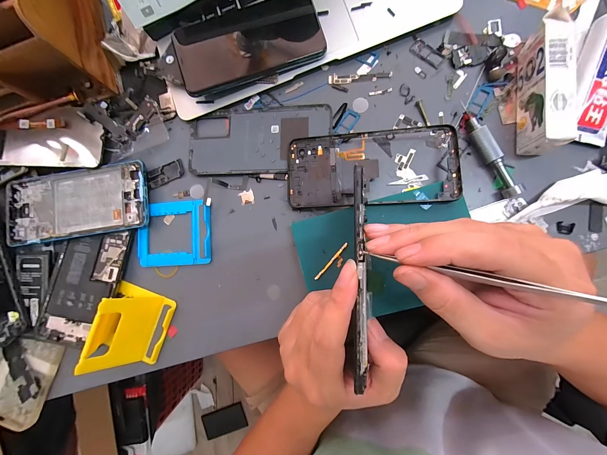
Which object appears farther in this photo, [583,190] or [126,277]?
[126,277]

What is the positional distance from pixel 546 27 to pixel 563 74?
46mm

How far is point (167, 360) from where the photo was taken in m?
0.28

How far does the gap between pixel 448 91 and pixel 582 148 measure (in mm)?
137

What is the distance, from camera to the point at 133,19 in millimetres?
277

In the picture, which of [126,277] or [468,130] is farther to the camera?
[126,277]

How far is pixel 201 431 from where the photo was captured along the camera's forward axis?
3.187 ft

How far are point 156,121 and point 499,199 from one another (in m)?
0.37

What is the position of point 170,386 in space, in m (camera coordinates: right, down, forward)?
(-0.394, 0.470, 0.759)

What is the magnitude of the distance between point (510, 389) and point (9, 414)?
650 mm

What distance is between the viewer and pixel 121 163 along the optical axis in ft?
0.94

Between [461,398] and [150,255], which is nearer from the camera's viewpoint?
[150,255]

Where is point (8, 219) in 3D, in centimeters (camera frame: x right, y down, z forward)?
(-32.7, -0.8, 28.5)

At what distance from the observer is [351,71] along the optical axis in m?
0.28

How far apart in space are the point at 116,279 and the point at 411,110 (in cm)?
36.5

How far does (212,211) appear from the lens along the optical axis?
0.28 metres

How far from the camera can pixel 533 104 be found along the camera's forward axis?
0.760 feet

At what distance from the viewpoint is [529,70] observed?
0.24m

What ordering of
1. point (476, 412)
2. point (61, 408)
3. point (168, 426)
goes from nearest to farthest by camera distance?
point (476, 412) < point (61, 408) < point (168, 426)

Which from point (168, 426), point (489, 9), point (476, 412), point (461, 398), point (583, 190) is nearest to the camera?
point (583, 190)

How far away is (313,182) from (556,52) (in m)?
0.23

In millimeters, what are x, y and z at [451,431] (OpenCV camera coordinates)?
(153, 211, 265)

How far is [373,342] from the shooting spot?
19.6cm
